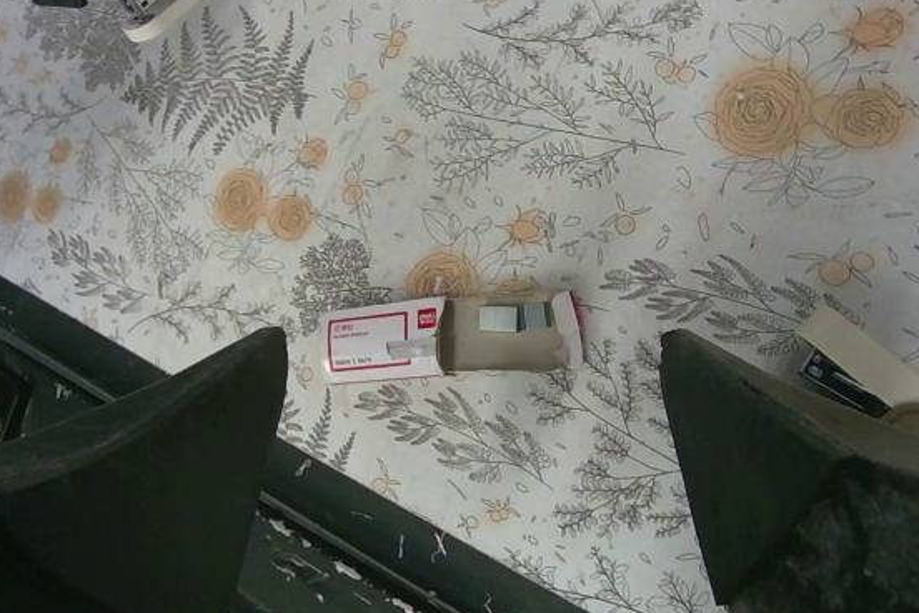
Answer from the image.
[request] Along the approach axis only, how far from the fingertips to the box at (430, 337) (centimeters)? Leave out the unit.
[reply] 9
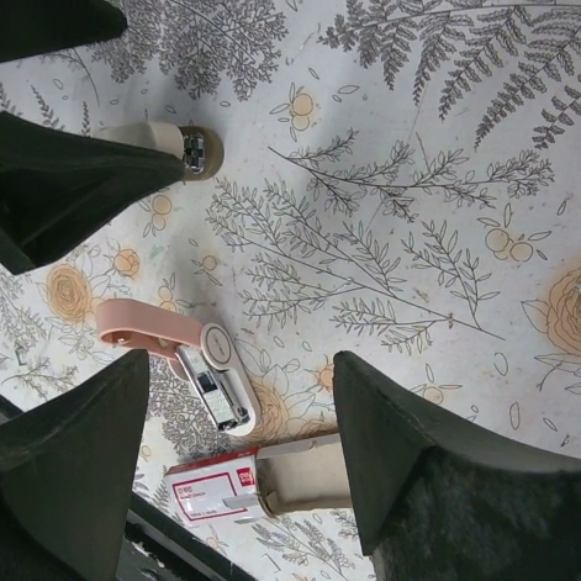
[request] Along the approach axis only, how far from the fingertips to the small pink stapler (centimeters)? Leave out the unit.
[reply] 6
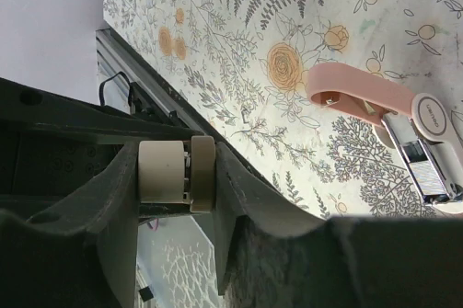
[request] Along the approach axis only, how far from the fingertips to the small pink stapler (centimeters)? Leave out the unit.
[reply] 3
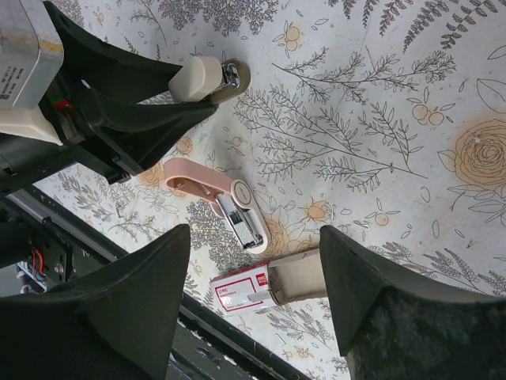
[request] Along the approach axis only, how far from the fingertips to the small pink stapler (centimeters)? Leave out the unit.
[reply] 8
